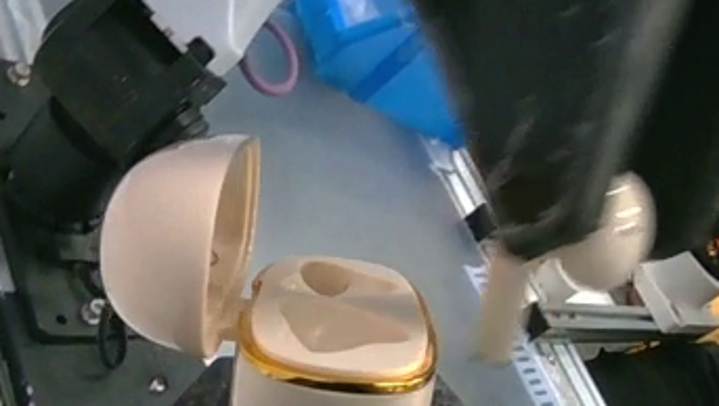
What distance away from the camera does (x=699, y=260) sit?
1.037 meters

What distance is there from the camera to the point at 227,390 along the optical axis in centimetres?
12.2

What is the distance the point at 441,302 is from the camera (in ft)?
2.517

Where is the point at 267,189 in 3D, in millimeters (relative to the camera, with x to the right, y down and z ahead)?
(-71, -10, 691)

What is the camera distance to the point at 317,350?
0.307 feet

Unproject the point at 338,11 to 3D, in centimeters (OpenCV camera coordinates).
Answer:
(-2.0, -17.5, 84.4)

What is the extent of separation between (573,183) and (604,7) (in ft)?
0.062

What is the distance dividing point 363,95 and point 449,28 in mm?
769

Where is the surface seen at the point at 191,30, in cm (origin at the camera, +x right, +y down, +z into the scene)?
(-8.1, -8.2, 43.6)

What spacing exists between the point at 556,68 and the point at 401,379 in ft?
0.127

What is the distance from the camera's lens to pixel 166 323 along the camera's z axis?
97 millimetres

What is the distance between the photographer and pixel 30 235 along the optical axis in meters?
0.491

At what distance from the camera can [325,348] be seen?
0.094 meters

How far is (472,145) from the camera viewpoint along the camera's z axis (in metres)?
0.112

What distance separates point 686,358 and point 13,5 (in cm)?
85.1

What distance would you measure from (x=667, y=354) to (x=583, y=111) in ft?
3.442

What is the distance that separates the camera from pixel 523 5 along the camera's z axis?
0.107 meters

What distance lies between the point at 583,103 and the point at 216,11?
358 millimetres
